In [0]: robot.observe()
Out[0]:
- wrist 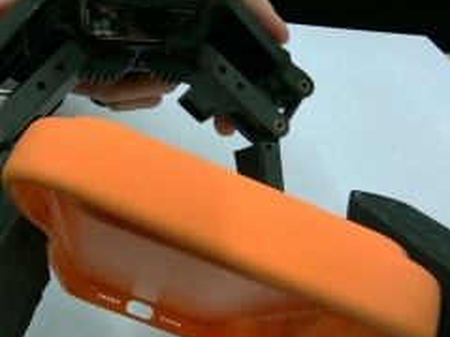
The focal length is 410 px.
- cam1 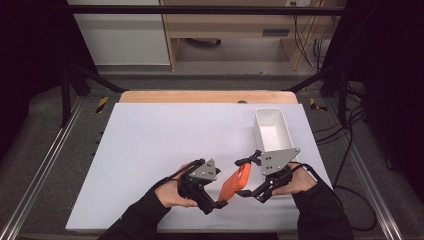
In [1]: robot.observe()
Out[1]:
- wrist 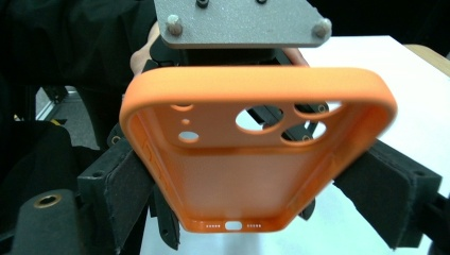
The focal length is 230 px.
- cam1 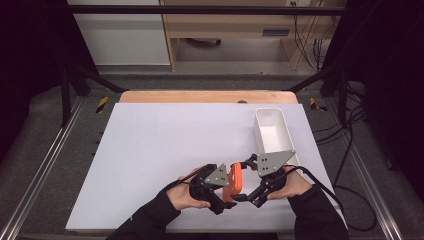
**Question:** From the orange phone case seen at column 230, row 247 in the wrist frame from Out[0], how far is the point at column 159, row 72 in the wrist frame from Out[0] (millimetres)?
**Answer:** Roughly 125 mm.

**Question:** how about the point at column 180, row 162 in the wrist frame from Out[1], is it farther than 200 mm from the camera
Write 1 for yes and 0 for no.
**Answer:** 0

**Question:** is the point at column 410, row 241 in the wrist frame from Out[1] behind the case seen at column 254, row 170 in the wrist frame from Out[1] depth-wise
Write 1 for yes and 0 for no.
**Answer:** 0

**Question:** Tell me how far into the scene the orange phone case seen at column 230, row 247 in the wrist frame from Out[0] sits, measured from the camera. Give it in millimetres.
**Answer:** 57 mm, roughly.

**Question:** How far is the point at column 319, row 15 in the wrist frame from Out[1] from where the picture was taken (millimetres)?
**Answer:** Approximately 84 mm.

